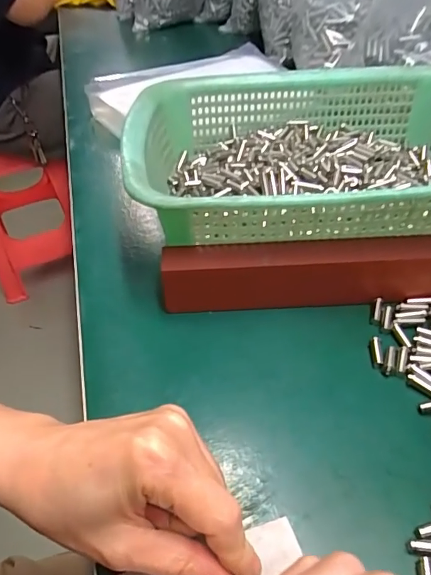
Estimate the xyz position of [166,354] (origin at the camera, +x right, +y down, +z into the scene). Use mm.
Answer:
(-33, 48, 294)

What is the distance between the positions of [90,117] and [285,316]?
39.6 centimetres

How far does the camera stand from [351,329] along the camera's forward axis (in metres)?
0.294

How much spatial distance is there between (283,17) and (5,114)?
73.3cm

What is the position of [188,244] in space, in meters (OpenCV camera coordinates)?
(-0.018, -0.025, 0.304)

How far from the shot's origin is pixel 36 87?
115.2 centimetres

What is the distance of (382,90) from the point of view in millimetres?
441

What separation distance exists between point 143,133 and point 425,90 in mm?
265

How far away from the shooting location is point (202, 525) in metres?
0.154

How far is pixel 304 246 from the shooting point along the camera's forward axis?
11.89 inches

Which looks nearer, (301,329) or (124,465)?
(124,465)

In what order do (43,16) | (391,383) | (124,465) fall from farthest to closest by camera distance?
(43,16) > (391,383) > (124,465)

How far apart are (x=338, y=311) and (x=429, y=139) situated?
234mm

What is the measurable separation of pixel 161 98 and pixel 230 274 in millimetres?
208

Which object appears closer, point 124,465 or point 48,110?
point 124,465

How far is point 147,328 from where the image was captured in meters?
0.301

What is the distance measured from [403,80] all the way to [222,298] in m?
0.283

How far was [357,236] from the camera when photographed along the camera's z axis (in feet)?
0.999

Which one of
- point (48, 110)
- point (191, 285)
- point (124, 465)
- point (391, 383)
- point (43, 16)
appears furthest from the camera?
point (48, 110)

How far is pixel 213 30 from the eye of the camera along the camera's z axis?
862 millimetres

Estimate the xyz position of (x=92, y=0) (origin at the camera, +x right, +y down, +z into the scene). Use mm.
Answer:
(-240, -541, 952)

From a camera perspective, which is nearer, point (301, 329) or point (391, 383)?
point (391, 383)

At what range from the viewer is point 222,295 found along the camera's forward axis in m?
0.298
